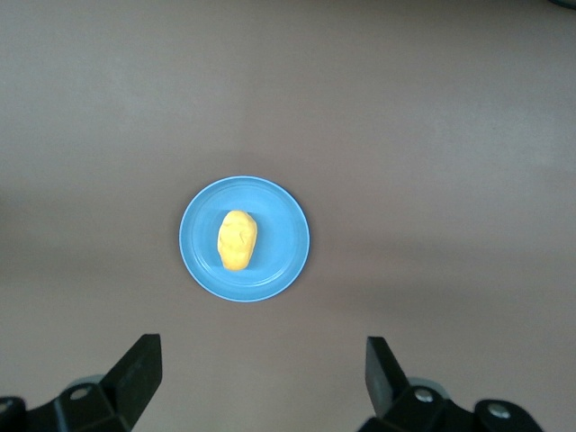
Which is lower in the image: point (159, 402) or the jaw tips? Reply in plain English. In the image, point (159, 402) appears lower than the jaw tips.
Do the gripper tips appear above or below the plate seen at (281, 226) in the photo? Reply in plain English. In the photo, the gripper tips are below the plate seen at (281, 226).
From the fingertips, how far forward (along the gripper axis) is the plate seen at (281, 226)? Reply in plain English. The plate: 38.6 centimeters.
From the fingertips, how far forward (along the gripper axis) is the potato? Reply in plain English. The potato: 33.1 centimeters.
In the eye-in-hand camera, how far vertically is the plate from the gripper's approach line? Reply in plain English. You need 0.1 centimeters up.
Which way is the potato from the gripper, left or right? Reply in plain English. I'm going with left.
